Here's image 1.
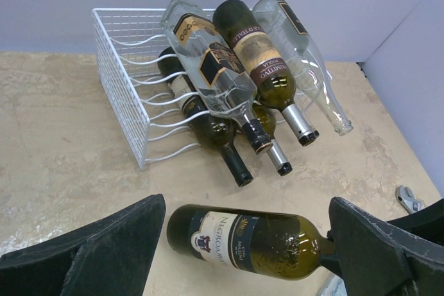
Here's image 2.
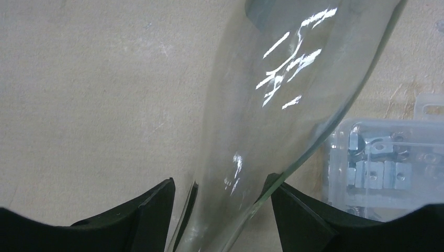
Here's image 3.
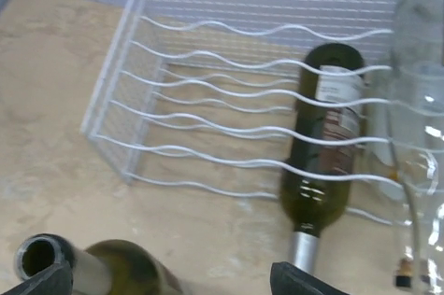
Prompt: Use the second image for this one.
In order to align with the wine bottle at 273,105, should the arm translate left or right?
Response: right

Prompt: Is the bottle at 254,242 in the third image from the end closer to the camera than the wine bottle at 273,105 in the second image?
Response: Nope.

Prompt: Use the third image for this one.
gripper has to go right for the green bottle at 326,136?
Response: Yep.

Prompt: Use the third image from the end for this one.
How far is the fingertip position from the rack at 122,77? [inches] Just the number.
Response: 12.3

